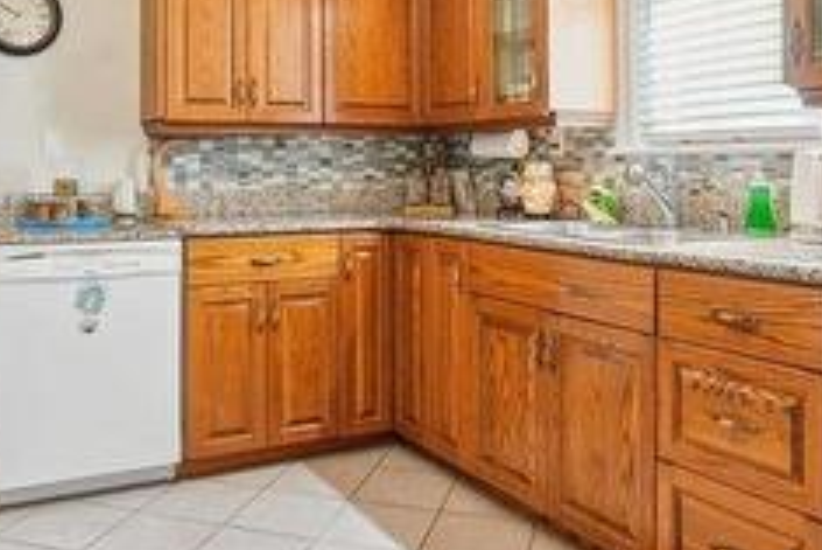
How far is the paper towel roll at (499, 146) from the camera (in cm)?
357.8
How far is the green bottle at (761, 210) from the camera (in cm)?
250.6
